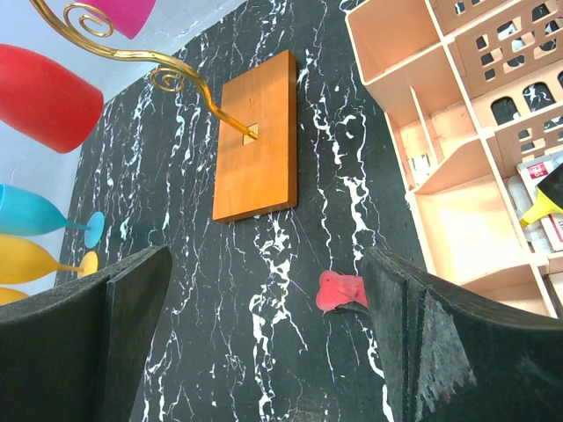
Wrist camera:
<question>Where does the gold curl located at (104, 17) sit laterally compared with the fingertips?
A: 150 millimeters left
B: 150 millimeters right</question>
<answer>A</answer>
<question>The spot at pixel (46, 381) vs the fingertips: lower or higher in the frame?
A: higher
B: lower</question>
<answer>B</answer>
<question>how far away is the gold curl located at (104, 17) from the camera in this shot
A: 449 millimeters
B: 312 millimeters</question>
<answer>B</answer>
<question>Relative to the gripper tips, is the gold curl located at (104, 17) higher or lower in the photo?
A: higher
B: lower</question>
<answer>A</answer>
